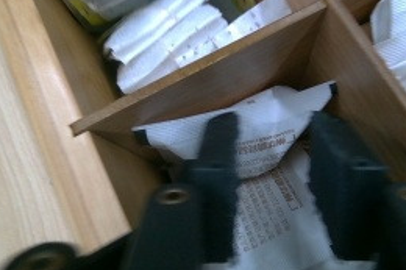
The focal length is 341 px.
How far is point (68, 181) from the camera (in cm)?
7.7
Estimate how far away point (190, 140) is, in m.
0.089
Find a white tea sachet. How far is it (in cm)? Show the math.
Position in the image: (260, 135)
Opposite edges: (233, 105), (254, 177)
Apparent size = sqrt((254 - 233)^2 + (177 - 105)^2) = 75 px
Actual size: about 2.1 cm
Distance = focal length * actual size / apparent size = 341 * 2.1 / 75 = 9.5 cm
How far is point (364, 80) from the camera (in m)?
0.089
